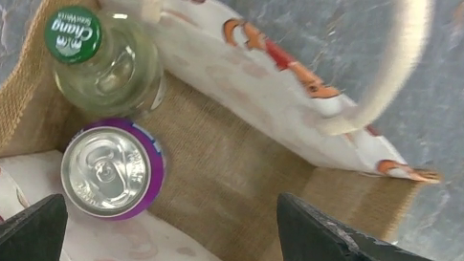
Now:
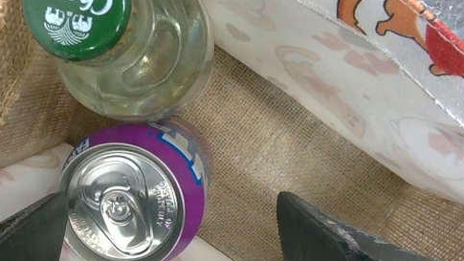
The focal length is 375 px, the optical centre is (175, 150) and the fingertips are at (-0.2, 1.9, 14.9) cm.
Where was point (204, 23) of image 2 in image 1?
[151, 51]
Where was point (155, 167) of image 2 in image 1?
[131, 142]
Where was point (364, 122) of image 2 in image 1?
[270, 117]
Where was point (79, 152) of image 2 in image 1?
[76, 136]
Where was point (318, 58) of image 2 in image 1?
[230, 72]
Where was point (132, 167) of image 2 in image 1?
[115, 143]
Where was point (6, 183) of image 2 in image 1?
[19, 163]
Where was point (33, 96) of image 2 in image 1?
[38, 101]
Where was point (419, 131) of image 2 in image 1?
[295, 115]
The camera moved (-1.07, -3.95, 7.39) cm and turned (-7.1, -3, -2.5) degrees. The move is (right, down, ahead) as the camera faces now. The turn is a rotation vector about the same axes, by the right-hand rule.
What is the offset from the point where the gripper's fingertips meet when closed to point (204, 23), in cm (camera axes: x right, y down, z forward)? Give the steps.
Same point in image 1: (151, 51)
Lens distortion: small
Without the rotation = (151, 51) rotated by (7.1, 3, 2.5) degrees = (176, -1)
Disparity in x = 176 - 204 = -28 px
Pixels from centre = 176 - 175 = 1 px
Depth = (focal length * move right - pixels from centre * move ahead) / disparity = (375 * (-1.07) - 1 * 7.39) / (-28) = (-401.25 - 7.39) / (-28) = -408.64 / (-28) = 14.6 cm
Right of the camera = (x - centre x) * depth / focal length = (204 - 175) * 14.6 / 375 = 1.1 cm
Down from the camera = (y - centre y) * depth / focal length = (23 - 150) * 14.6 / 375 = -4.9 cm
From the fingertips = (right, down, depth) - fingertips = (1.1, -4.9, 14.6) - (-0.2, 1.9, 14.9) = (1.3, -6.8, -0.3) cm
Between the fingers? no
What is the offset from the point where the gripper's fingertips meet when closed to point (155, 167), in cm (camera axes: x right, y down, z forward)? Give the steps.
Same point in image 1: (131, 142)
Lens distortion: small
Without the rotation = (131, 142) rotated by (7.1, 3, 2.5) degrees = (152, 94)
Disparity in y = 94 - 167 = -73 px
Pixels from centre = 94 - 150 = -56 px
Depth = (focal length * move down - pixels from centre * move ahead) / disparity = (375 * (-3.95) - (-56) * 7.39) / (-73) = (-1481.25 - (-413.84)) / (-73) = -1067.41 / (-73) = 14.6 cm
Right of the camera = (x - centre x) * depth / focal length = (155 - 175) * 14.6 / 375 = -0.8 cm
Down from the camera = (y - centre y) * depth / focal length = (167 - 150) * 14.6 / 375 = 0.7 cm
From the fingertips = (right, down, depth) - fingertips = (-0.8, 0.7, 14.6) - (-0.2, 1.9, 14.9) = (-0.6, -1.2, -0.3) cm
Between the fingers? maybe
